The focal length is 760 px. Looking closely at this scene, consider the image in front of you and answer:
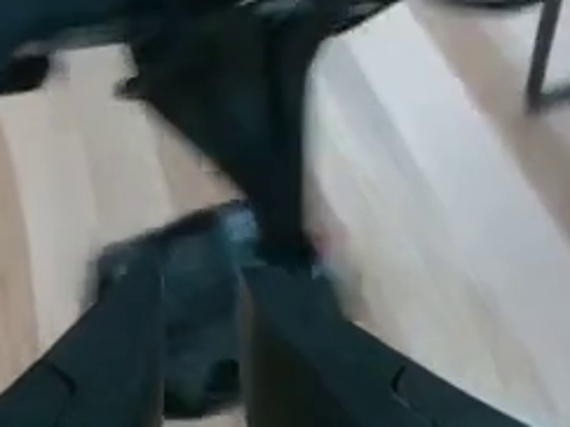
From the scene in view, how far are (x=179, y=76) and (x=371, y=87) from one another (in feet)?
0.72

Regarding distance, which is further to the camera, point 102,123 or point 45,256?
point 102,123

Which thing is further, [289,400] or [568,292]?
[568,292]

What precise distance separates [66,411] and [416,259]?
0.34m

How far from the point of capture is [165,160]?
0.45 metres

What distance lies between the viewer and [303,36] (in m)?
0.26

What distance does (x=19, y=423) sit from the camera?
61mm

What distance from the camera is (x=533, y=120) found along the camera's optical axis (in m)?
0.43

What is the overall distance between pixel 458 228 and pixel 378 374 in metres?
0.33

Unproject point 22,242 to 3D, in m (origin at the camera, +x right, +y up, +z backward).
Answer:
(-0.152, -0.018, -0.428)

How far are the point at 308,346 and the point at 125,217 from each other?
358mm

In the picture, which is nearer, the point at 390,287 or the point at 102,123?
the point at 390,287

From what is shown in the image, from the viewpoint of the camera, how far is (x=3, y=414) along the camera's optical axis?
0.06m

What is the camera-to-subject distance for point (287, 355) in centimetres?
8.6

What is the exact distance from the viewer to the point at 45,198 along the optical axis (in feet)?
1.45

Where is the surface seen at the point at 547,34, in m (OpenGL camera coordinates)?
(0.122, 0.086, -0.391)

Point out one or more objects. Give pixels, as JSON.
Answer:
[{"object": "held plate", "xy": [184, 315]}]

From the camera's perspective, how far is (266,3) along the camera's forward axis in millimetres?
251
